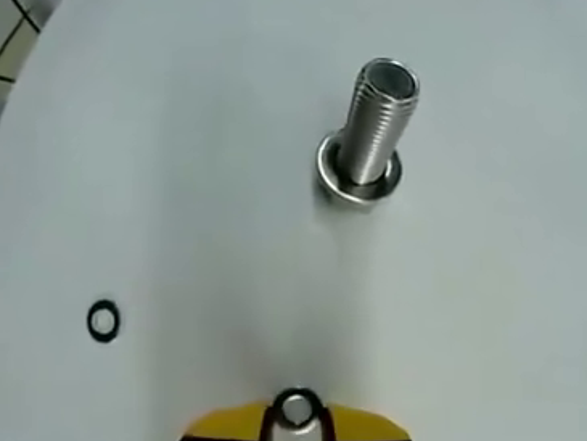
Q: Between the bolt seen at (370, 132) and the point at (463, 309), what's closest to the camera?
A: The bolt seen at (370, 132)
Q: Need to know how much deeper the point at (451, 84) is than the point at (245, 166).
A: 26mm
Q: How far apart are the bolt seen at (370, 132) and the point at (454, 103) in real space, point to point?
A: 104mm
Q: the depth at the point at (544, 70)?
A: 199mm
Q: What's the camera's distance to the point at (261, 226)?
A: 144mm
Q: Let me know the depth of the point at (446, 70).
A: 185mm
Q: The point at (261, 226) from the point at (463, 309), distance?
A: 96mm
